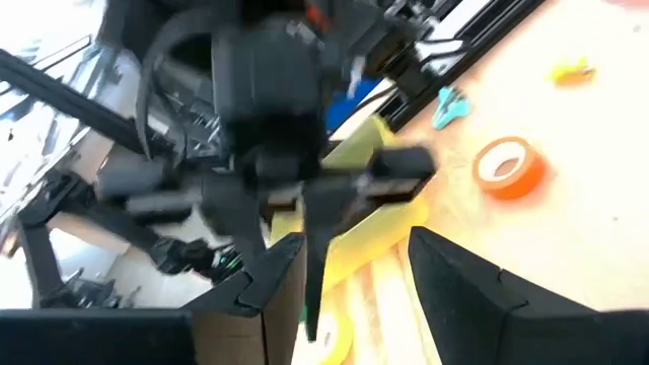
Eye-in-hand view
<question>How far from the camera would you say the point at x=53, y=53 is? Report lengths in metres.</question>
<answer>3.358 m</answer>
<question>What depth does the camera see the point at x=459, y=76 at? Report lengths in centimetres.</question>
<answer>48.2 cm</answer>
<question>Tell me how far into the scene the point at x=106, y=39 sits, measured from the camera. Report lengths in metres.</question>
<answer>0.170 m</answer>
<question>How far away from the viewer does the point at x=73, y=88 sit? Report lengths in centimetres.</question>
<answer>49.1 cm</answer>
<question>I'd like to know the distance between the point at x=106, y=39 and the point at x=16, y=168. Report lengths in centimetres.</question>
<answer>468.2 cm</answer>
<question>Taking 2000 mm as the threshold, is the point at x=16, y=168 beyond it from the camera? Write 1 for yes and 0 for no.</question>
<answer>1</answer>
